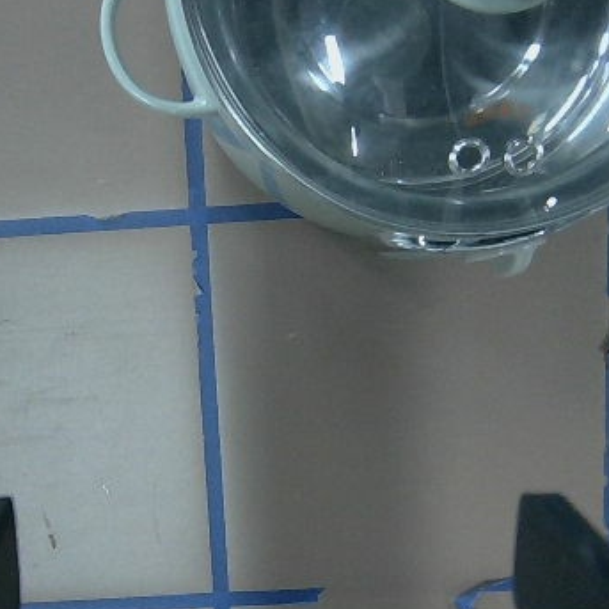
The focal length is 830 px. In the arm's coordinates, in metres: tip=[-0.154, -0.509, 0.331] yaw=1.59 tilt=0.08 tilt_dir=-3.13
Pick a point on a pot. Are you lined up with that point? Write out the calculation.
Pot: at (441, 71)
Where the gripper would land: (237, 314)
Offset right in the image ≈ 0.103 m
Offset up in the image ≈ 0.127 m
Image right, in the arm's axes = (cos(yaw), sin(yaw)) = (cos(1.59), sin(1.59)) = (-0.019, 1.000)
Image up, in the arm's axes = (-sin(yaw), cos(yaw)) = (-1.000, -0.019)
Move = offset right × image right + offset up × image up = 0.103 × (-0.019, 1.000) + 0.127 × (-1.000, -0.019) = (-0.129, 0.101) m
Target = tip + move = (-0.154, -0.509) + (-0.129, 0.101) = (-0.283, -0.408) m
Distance to move = √((-0.129)² + 0.101²) = 0.164 m
Lined up (within 0.02 m)? 0.164 ≥ 0.02, so no
